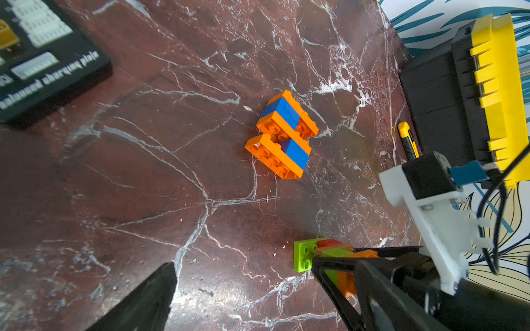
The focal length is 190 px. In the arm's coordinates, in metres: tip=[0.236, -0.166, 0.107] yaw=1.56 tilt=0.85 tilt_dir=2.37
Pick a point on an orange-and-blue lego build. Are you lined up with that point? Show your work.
Orange-and-blue lego build: at (282, 140)
Where the gripper would land if lowered vertically: (201, 233)
Offset right in the image ≈ 0.083 m
Offset up in the image ≈ 0.090 m
Image right, in the arm's axes = (cos(yaw), sin(yaw)) = (cos(1.56), sin(1.56)) = (0.011, 1.000)
Image up, in the arm's axes = (-sin(yaw), cos(yaw)) = (-1.000, 0.011)
Move = offset right × image right + offset up × image up = 0.083 × (0.011, 1.000) + 0.090 × (-1.000, 0.011) = (-0.089, 0.084) m
Goal = tip + move = (0.236, -0.166) + (-0.089, 0.084) = (0.147, -0.082) m
Length of the move = √((-0.089)² + 0.084²) = 0.122 m
Lined up (within 0.02 m)? 0.122 ≥ 0.02, so no
